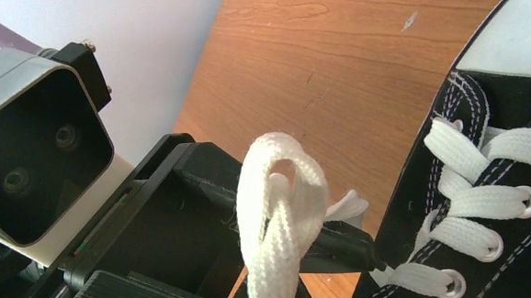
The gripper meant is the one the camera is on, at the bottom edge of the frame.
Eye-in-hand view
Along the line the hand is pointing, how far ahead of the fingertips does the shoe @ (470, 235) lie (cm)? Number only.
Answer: 1.8
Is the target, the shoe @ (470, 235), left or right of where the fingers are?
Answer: right
